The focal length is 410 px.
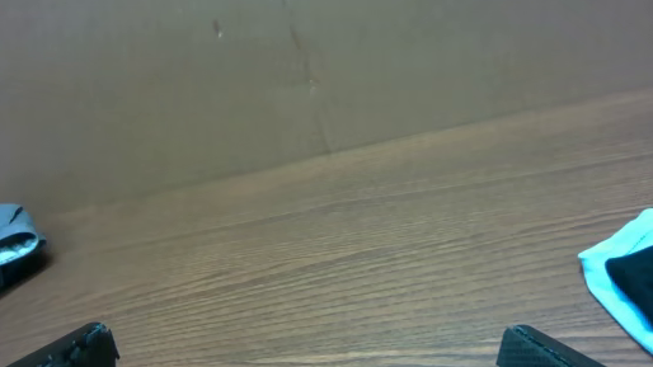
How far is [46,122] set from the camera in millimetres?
655

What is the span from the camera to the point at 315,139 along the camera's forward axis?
63.2 centimetres

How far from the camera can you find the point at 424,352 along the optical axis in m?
0.291

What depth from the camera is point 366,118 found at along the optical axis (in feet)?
1.999

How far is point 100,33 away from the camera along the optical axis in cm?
57.5

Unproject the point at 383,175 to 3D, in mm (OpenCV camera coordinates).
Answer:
(72, -9, 533)

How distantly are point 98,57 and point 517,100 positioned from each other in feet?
1.974

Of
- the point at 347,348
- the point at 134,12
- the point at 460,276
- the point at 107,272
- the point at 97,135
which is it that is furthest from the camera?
the point at 97,135

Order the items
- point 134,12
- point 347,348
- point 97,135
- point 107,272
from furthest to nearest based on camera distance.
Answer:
point 97,135, point 134,12, point 107,272, point 347,348

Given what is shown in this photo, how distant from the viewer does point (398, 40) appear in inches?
21.72

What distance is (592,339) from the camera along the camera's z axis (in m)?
0.267

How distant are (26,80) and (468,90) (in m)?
0.665

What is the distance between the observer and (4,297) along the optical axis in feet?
1.716

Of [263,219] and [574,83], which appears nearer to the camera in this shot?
[263,219]

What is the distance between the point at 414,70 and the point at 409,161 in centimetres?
12.8

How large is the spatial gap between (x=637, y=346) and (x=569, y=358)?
24.4cm

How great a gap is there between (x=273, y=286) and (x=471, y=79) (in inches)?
15.16

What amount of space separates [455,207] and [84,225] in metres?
0.590

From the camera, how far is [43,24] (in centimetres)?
57.5

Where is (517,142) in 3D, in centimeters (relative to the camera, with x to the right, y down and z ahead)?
(23.3, -4.9, 51.3)

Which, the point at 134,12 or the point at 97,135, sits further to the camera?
the point at 97,135

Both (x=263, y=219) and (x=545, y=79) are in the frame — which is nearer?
(x=263, y=219)

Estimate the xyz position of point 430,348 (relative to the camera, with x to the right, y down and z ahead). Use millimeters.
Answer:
(74, 118, 293)
